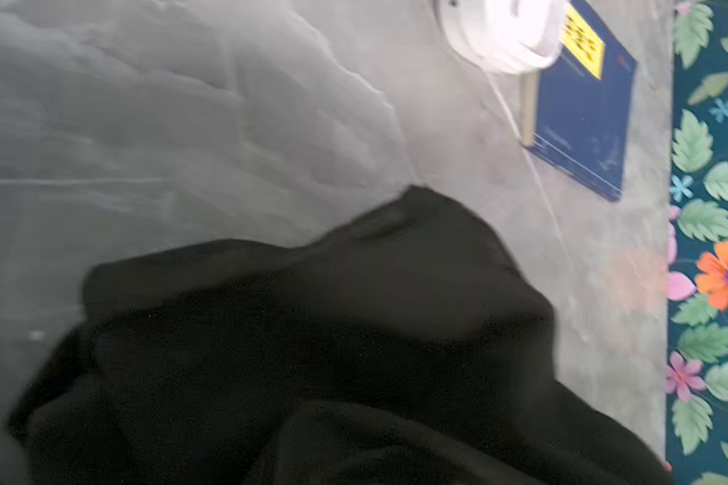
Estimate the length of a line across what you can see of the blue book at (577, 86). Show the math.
Actual size ≈ 13.7 cm
Edges: (568, 173), (587, 4)
Size in pixels = √((587 − 568)² + (173 − 4)²) = 170 px
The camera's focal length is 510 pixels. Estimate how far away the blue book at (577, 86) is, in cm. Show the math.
Distance from the camera = focal length × actual size / size in pixels = 510 × 13.7 / 170 = 41.1 cm
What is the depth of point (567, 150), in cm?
42.9
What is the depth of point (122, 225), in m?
0.18
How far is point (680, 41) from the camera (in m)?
0.72
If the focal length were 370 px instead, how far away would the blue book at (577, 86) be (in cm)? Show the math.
Distance from the camera = focal length × actual size / size in pixels = 370 × 13.7 / 170 = 29.8 cm
